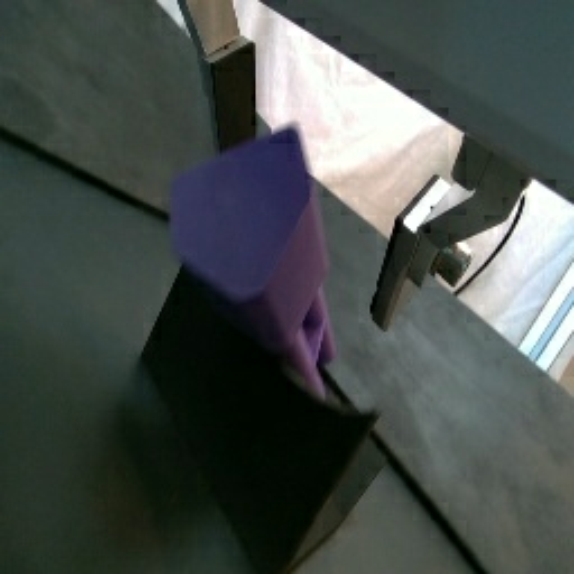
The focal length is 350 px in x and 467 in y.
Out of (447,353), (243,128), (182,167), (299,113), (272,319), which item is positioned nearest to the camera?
(272,319)

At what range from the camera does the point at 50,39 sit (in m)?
0.324

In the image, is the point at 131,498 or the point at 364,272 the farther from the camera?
the point at 364,272

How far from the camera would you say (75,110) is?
1.108ft

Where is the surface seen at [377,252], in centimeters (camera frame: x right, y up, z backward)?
(13.6, 3.9, -48.9)

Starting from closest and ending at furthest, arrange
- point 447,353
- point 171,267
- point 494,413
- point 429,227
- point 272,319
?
point 429,227 → point 272,319 → point 171,267 → point 494,413 → point 447,353

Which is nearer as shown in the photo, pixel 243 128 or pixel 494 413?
pixel 243 128

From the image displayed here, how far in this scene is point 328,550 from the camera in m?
0.189

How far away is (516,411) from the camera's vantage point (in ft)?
1.204

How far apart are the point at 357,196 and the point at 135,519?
555 mm

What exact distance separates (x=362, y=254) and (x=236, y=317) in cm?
38.6

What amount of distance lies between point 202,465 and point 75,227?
182mm

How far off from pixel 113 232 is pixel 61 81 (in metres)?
0.128

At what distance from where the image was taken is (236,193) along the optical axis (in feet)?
0.411

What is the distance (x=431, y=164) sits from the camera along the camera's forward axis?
0.574m

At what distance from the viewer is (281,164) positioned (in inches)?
4.90

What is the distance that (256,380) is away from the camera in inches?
6.44

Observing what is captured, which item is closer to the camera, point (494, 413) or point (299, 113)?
point (494, 413)

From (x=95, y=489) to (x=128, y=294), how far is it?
0.136 metres

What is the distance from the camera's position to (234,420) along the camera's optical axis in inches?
6.58

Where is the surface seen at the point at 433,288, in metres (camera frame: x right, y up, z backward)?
(0.201, 0.001, -0.457)

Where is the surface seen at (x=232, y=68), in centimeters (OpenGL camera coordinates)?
(-1.8, 6.4, -13.4)

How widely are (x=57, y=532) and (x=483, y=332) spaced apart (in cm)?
44.3
